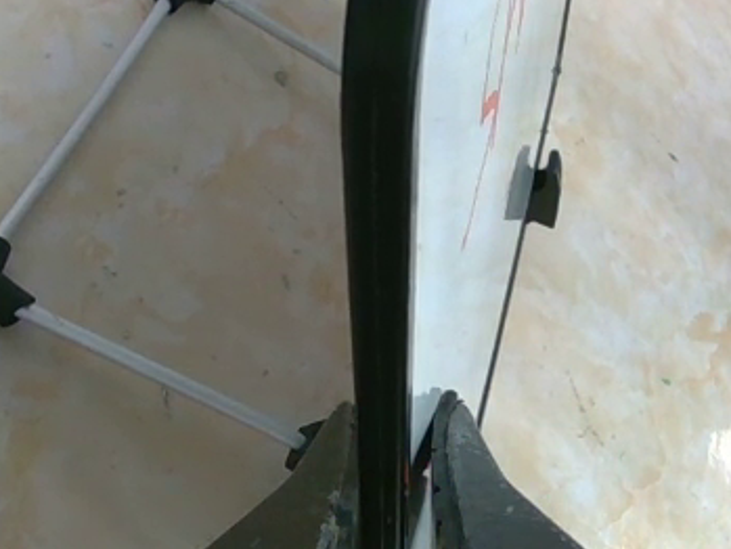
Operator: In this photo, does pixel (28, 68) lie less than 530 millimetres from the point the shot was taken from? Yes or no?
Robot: Yes.
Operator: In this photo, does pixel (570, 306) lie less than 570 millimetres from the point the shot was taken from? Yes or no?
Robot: Yes.
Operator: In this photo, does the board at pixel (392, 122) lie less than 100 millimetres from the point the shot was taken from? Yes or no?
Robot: Yes.
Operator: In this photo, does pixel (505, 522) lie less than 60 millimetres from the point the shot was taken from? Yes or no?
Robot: No.
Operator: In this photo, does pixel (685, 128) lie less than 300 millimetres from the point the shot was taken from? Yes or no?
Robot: No.
